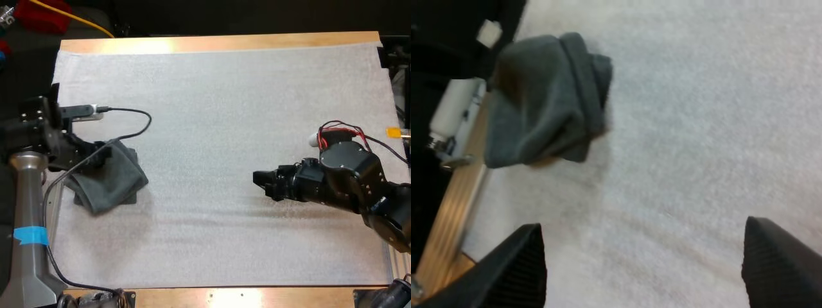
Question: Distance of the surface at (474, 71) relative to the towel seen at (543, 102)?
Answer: 109 mm

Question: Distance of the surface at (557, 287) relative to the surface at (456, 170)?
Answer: 322 mm

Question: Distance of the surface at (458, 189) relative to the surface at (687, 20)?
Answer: 460 mm

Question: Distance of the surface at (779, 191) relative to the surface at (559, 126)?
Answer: 260 mm

